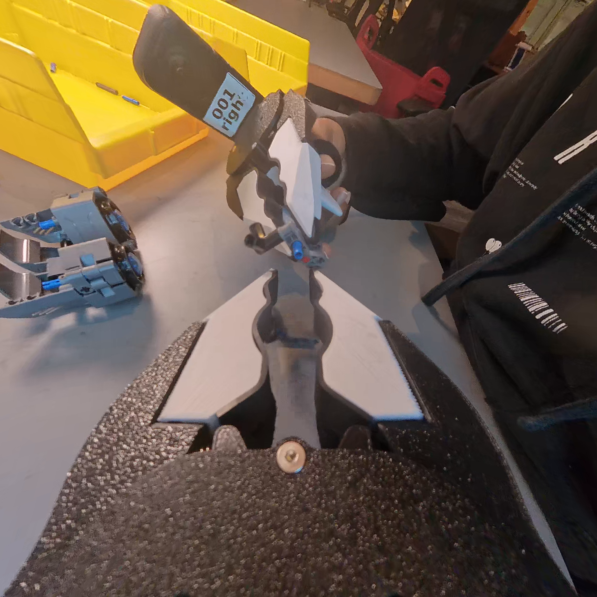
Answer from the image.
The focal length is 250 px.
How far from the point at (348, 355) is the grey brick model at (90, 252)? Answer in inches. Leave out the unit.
6.3
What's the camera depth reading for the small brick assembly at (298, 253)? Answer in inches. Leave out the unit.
5.2
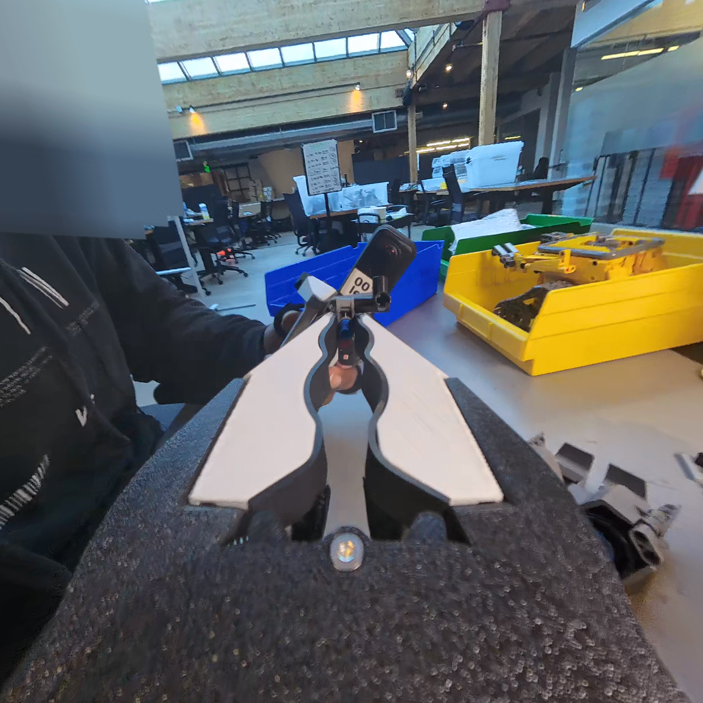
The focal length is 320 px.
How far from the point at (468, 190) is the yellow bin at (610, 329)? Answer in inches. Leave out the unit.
144.7
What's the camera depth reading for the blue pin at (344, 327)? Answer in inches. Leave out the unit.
5.5
